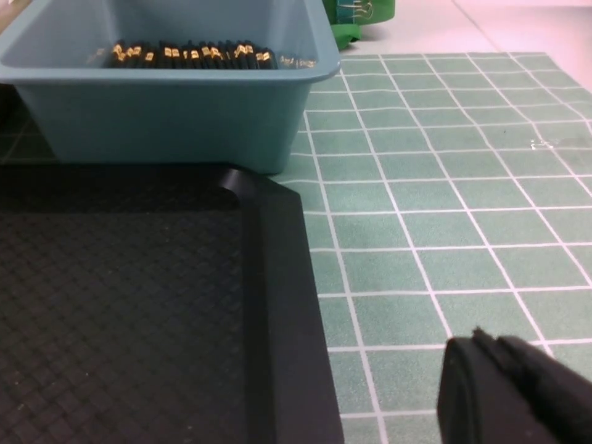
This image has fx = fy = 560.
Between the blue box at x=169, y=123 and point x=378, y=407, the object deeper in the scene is the blue box at x=169, y=123.
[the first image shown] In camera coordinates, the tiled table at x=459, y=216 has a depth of 0.365 meters.
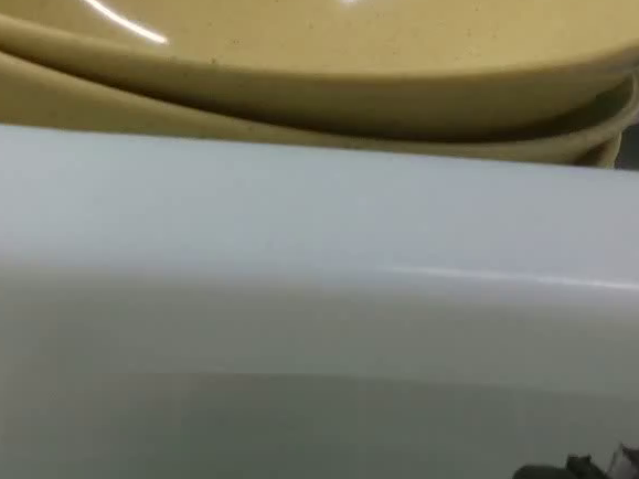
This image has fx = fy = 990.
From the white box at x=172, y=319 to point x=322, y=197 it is 0.027 meters.
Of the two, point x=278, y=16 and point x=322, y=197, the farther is point x=278, y=16.
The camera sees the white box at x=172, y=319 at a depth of 0.133 meters.
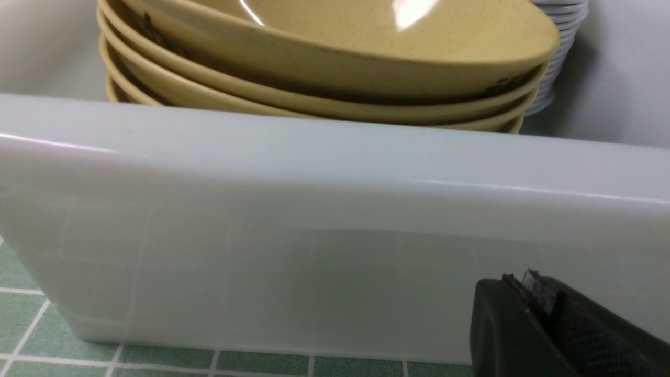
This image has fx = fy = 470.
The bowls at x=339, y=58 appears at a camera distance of 0.156 meters.
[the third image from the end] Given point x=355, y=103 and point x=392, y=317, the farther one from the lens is point x=355, y=103.
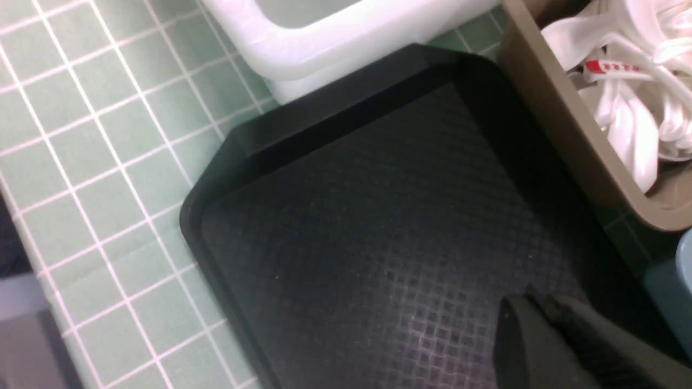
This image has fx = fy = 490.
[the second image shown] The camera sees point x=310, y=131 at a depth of 0.175 meters.
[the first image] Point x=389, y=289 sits 0.310 meters from the camera.
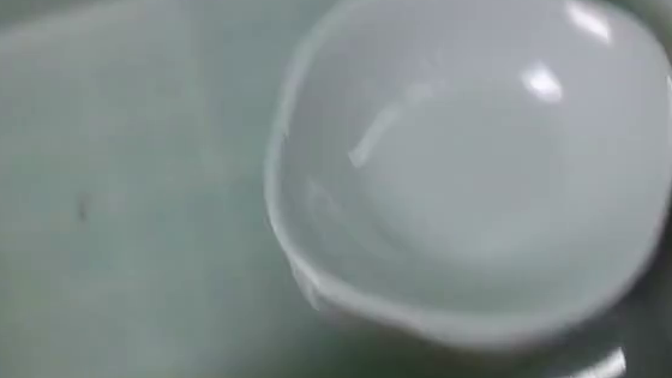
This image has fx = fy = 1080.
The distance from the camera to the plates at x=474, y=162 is 0.351 meters.
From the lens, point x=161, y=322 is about 0.451 meters away.
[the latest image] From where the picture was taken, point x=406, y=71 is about 0.364 meters away.
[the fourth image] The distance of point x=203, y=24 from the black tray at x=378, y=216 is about 0.225 meters.
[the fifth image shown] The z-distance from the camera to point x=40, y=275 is 0.461 meters.
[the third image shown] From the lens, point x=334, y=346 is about 0.229 meters away.
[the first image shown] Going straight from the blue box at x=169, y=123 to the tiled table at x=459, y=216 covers 0.198 meters.
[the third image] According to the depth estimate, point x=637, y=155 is 0.148 meters from the camera.
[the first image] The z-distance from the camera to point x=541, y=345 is 0.281 meters.
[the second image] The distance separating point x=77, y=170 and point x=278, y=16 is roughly 0.203 meters.
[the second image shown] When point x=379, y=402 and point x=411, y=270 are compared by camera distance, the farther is point x=379, y=402.
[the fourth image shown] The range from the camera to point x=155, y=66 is 0.412 meters.
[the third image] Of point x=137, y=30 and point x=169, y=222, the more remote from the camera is point x=137, y=30.
